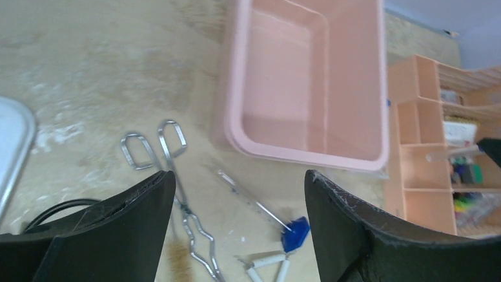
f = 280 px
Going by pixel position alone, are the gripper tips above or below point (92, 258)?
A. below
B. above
B. above
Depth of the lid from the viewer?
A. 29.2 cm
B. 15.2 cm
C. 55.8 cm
A. 29.2 cm
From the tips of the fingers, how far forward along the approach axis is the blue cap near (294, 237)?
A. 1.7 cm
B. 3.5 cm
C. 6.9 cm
C. 6.9 cm
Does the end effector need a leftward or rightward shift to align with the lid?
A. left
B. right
A. left
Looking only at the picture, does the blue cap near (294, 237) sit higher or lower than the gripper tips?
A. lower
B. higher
A. lower
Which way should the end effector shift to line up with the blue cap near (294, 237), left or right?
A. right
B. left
A. right
